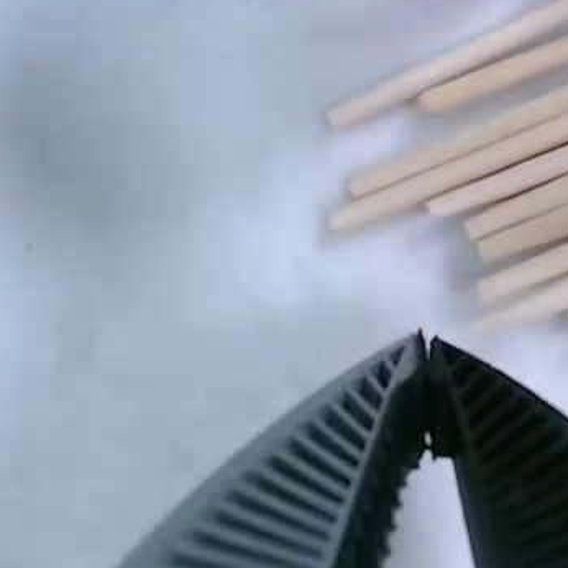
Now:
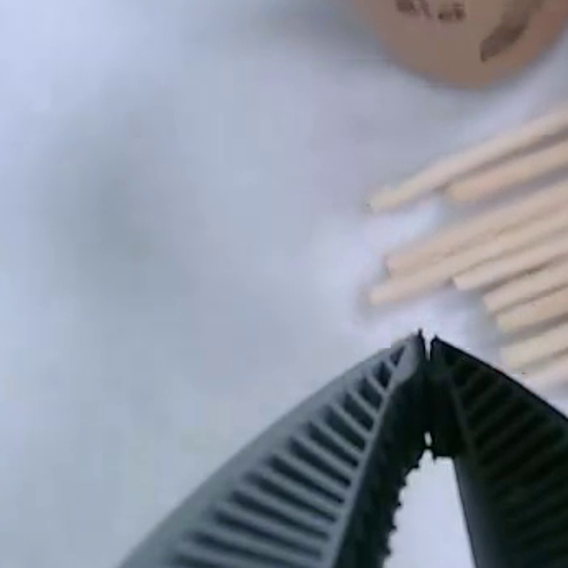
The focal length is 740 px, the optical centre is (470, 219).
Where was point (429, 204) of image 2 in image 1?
[397, 117]
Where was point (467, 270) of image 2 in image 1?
[442, 192]
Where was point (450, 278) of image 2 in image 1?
[423, 202]
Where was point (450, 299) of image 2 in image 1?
[424, 226]
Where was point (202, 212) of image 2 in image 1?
[143, 126]
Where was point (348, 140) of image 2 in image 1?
[307, 43]
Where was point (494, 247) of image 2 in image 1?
[474, 165]
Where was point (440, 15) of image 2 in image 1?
out of view
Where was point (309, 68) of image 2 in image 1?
out of view
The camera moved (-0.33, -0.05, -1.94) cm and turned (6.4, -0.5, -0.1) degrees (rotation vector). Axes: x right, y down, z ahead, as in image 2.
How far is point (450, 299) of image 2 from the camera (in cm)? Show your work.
In image 1: (424, 226)
Lens distortion: small
Corrected for the turn = (424, 226) rotated by (-6.4, 0.5, 0.1) degrees = (430, 309)
Parallax in x = 430 - 450 = -20 px
Pixels from centre = 430 - 470 = -40 px
Depth = (focal length * move right - pixels from centre * move ahead) / parallax = (740 * (-0.33) - (-40) * (-1.94)) / (-20) = (-244.2 - 77.6) / (-20) = -321.8 / (-20) = 16.1 cm
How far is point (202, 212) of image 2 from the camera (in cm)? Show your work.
In image 1: (143, 126)
Lens distortion: small
Corrected for the turn = (143, 126) rotated by (-6.4, 0.5, 0.1) degrees = (153, 209)
Parallax in x = 153 - 202 = -49 px
Pixels from centre = 153 - 470 = -317 px
Depth = (focal length * move right - pixels from centre * move ahead) / parallax = (740 * (-0.33) - (-317) * (-1.94)) / (-49) = (-244.2 - 614.98) / (-49) = -859.18 / (-49) = 17.5 cm
